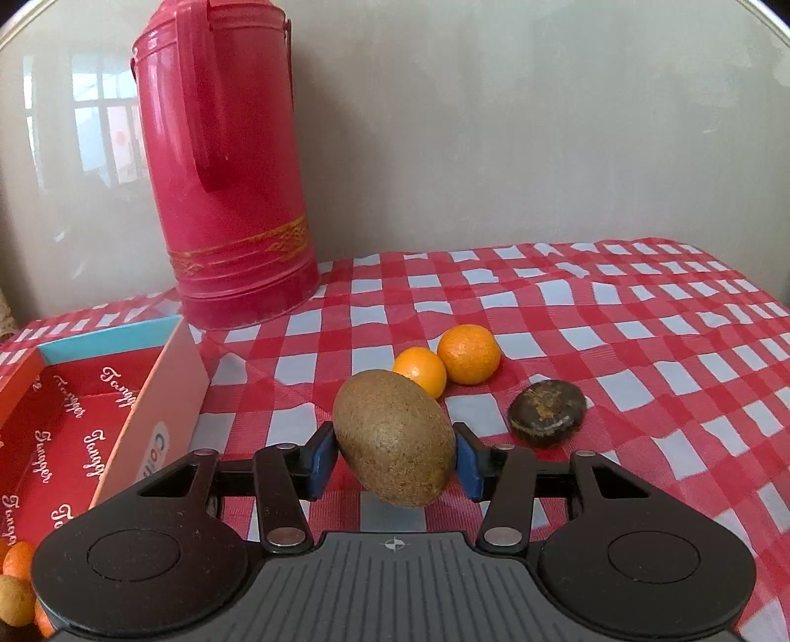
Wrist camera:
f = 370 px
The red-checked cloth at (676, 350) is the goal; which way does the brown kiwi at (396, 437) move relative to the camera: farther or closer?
Farther

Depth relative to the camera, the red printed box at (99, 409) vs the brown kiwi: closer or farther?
Farther

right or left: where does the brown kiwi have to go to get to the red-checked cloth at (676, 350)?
Right

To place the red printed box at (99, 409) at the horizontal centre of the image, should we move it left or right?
Right

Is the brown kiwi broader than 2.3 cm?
Yep

